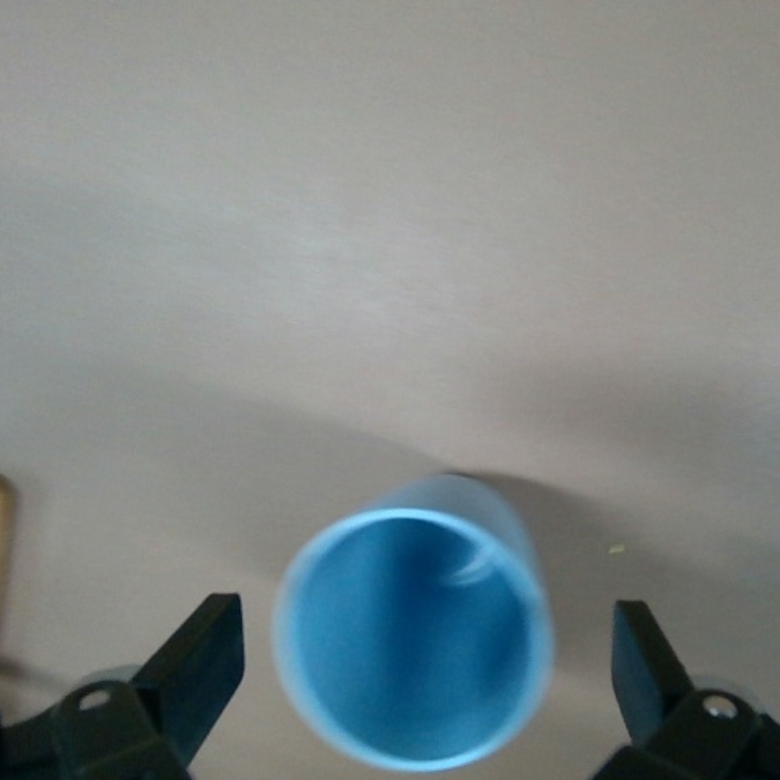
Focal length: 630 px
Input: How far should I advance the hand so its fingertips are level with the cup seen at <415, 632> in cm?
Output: Approx. 8.3 centimeters
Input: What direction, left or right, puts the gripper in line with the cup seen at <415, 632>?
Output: Left
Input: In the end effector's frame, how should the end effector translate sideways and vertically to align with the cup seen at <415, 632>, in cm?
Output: Left by 1.1 centimeters and down by 3.9 centimeters
